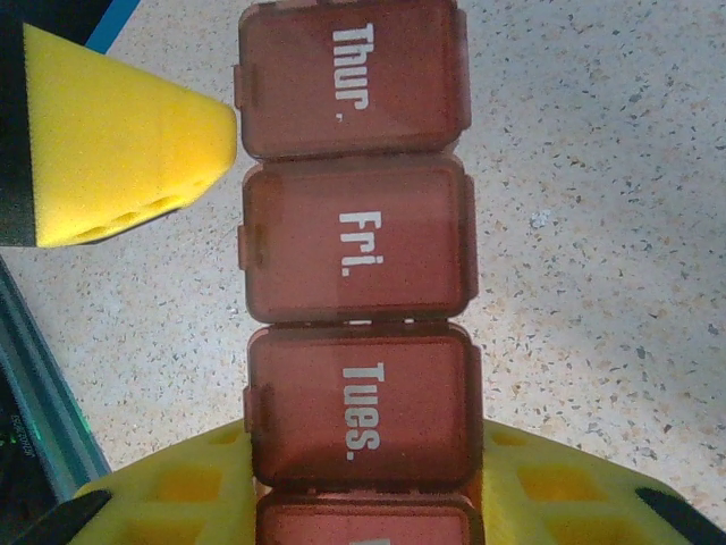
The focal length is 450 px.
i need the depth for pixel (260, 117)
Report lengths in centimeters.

about 7.8 cm

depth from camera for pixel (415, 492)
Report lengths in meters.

about 0.074 m

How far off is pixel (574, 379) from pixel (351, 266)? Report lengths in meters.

about 0.152 m

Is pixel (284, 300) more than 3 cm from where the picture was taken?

yes

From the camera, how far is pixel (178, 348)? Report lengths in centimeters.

about 29.5 cm

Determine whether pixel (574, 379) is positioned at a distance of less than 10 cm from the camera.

no

